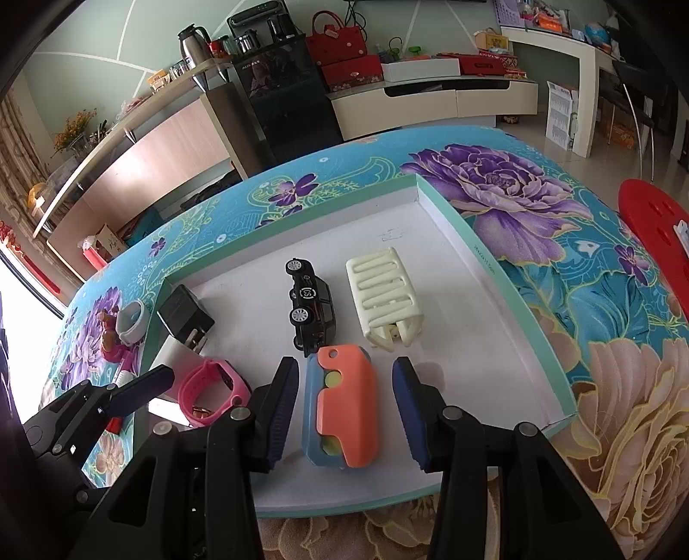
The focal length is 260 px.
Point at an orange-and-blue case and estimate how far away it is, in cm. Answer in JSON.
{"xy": [344, 414], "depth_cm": 12.8}
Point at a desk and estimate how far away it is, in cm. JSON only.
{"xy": [495, 181], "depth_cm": 22.9}
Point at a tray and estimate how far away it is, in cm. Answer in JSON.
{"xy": [486, 259], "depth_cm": 15.4}
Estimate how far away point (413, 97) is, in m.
0.980
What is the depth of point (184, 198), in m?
1.441
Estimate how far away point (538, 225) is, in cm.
18.4
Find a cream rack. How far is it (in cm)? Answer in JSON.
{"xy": [385, 291], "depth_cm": 13.4}
